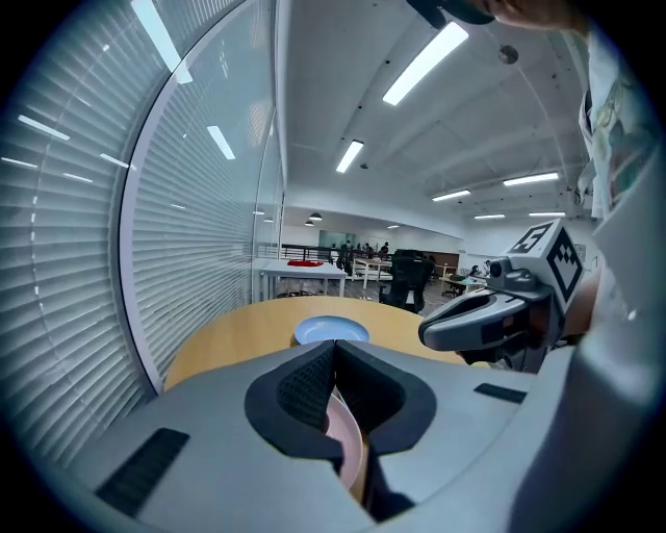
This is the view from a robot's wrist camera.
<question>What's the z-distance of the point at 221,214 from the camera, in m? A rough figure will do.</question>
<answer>0.63 meters, roughly.</answer>
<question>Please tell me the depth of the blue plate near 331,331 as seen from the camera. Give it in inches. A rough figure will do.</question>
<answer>Close to 21 inches.</answer>
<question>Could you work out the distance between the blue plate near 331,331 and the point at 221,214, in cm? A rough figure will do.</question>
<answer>About 70 centimeters apart.</answer>
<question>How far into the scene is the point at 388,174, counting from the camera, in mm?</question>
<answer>Estimated at 4576 millimeters.</answer>
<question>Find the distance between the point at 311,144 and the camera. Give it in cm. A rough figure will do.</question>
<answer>Around 340 centimeters.</answer>
